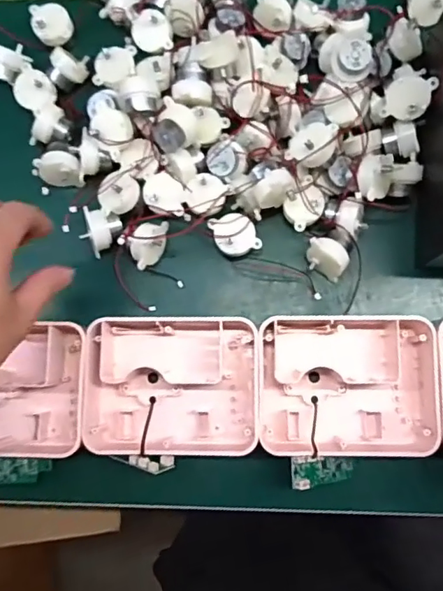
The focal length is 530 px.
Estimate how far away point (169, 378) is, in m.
0.386
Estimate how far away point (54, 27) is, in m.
0.448
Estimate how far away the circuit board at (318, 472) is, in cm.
38.6
